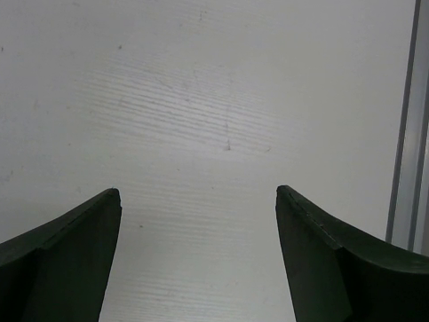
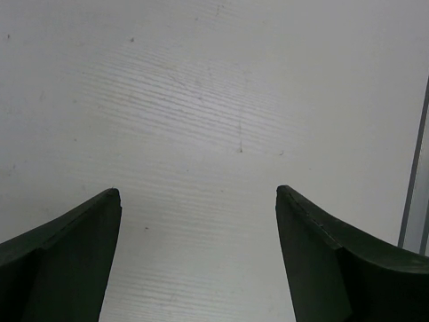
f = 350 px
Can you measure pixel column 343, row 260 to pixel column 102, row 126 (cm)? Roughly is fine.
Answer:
22 centimetres
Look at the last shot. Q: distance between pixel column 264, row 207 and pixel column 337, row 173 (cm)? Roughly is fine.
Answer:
8 centimetres
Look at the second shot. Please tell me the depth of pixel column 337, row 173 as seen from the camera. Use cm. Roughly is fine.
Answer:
32 centimetres
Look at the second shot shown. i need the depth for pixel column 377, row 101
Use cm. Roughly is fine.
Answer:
33 centimetres
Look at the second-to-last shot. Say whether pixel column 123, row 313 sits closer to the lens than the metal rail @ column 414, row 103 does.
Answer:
yes
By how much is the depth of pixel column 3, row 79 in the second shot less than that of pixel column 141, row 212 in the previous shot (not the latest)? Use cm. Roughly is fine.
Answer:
4 centimetres
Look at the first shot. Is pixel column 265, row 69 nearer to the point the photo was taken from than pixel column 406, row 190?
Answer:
yes
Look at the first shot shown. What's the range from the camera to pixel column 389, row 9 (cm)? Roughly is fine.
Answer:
35 centimetres
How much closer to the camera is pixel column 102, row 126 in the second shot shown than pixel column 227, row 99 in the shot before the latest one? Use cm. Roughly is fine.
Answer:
4 centimetres
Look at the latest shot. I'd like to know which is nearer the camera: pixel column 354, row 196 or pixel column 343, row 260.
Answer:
pixel column 343, row 260
